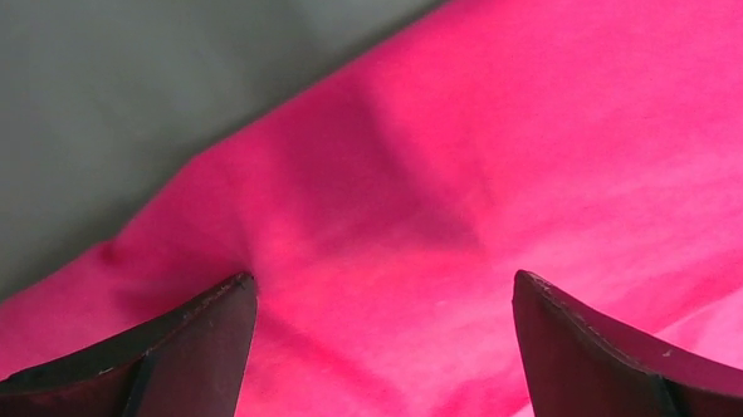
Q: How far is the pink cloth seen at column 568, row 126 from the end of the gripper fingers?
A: 7.1 centimeters
